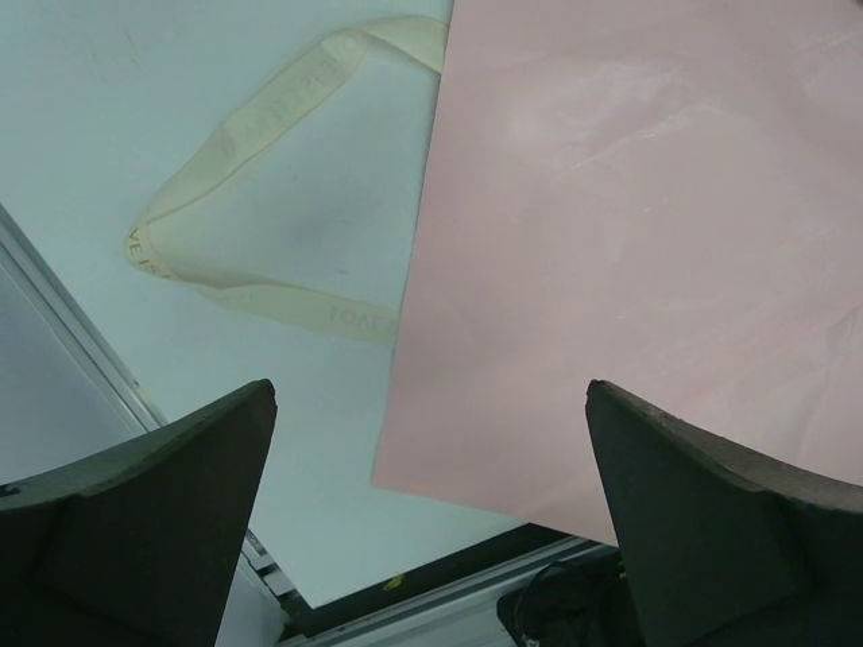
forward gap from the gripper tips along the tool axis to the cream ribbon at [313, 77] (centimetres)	21
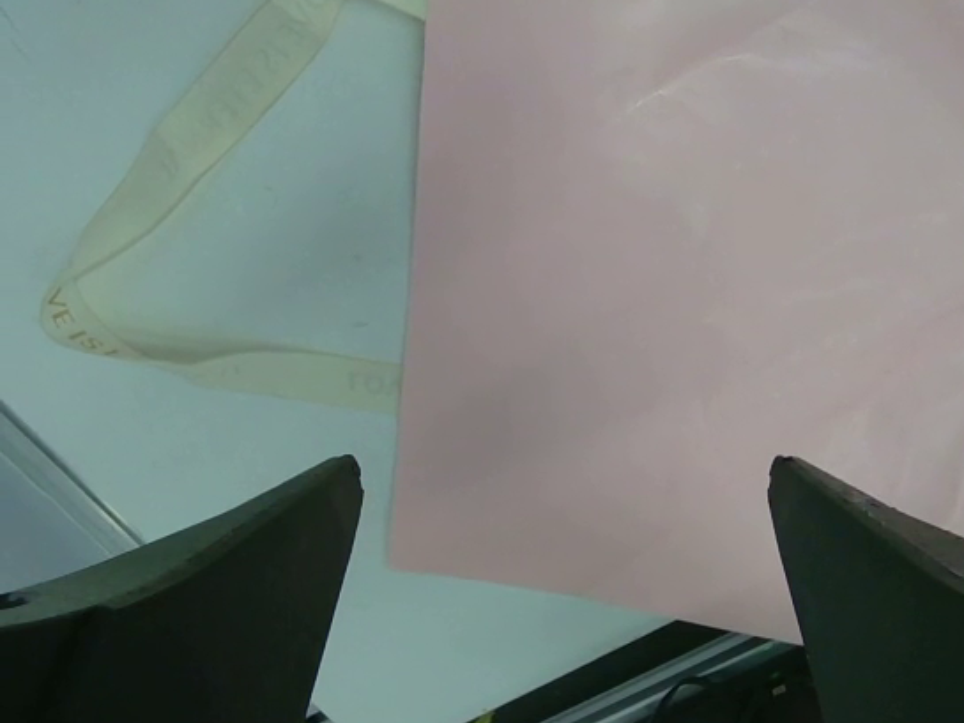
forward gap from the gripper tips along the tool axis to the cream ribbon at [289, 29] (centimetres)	19
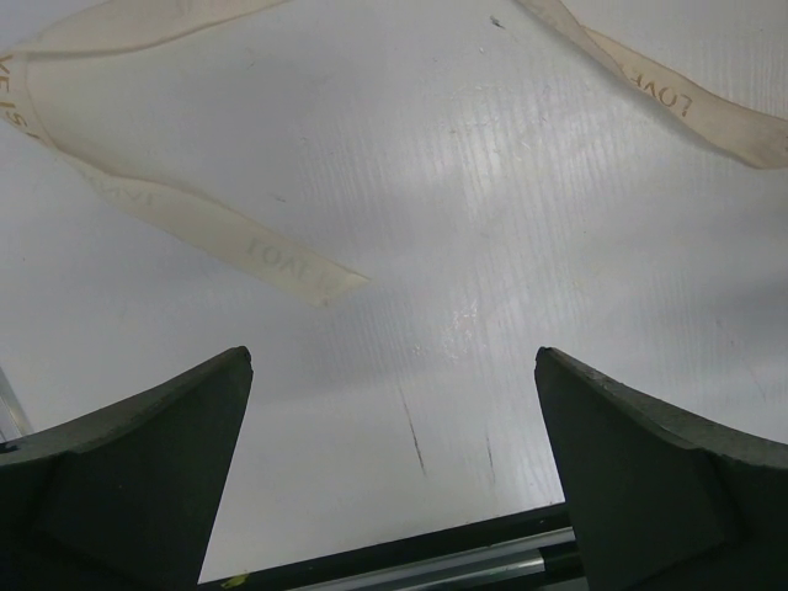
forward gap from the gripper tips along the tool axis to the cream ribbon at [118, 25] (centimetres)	15
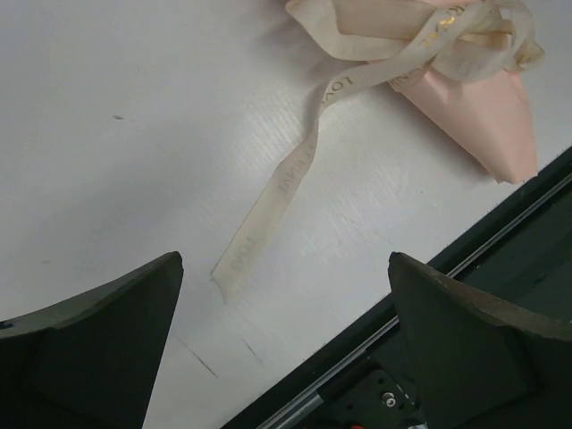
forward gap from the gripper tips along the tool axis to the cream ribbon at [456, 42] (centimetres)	16
